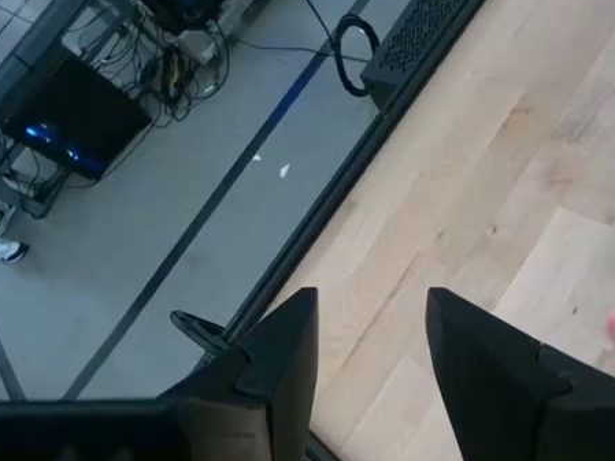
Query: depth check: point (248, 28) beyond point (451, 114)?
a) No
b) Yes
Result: b)
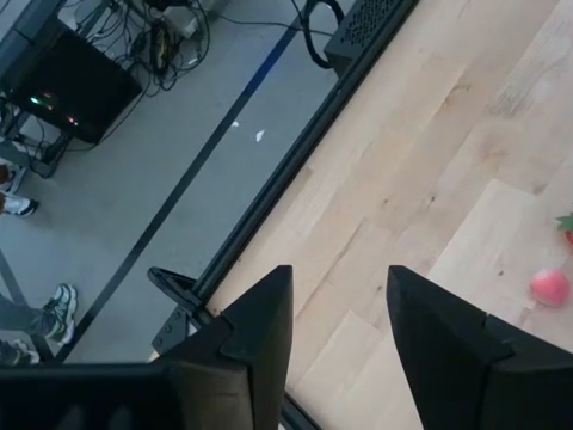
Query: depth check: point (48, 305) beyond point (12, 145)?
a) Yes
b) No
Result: b)
